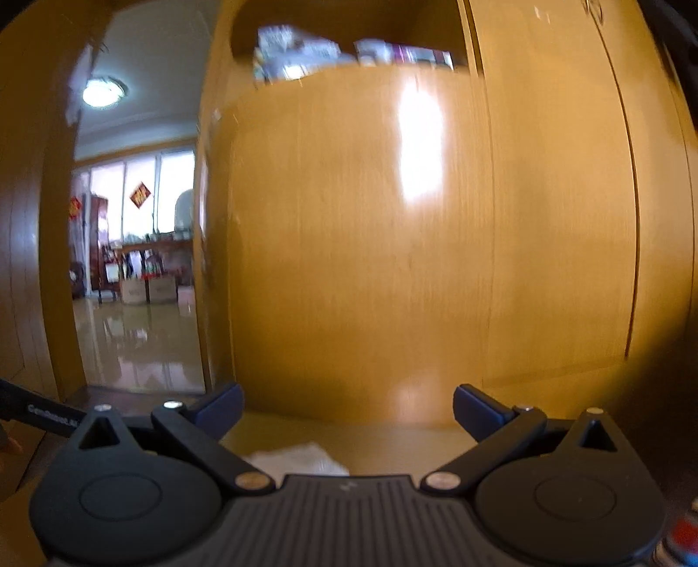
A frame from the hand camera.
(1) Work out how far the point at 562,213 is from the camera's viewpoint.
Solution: About 40.1 cm
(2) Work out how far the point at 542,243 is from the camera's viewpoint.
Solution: About 41.1 cm
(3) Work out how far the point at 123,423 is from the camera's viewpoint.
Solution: About 6.8 cm
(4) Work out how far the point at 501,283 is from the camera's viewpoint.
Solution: About 43.3 cm
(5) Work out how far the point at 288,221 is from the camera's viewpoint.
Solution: About 45.0 cm
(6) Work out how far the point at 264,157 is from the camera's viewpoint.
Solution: About 42.8 cm
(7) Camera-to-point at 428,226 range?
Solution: About 42.4 cm
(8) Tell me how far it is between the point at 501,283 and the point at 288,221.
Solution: About 31.7 cm
